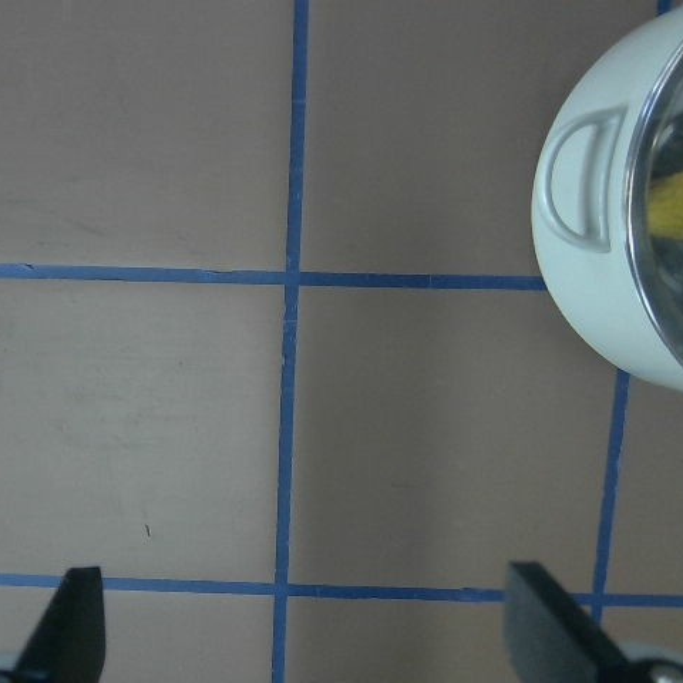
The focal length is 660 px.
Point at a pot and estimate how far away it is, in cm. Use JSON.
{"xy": [621, 281], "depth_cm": 34.7}
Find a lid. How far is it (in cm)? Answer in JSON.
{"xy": [672, 238], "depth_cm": 38.8}
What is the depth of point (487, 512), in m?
0.491
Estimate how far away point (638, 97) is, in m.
0.331
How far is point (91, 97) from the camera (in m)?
0.459
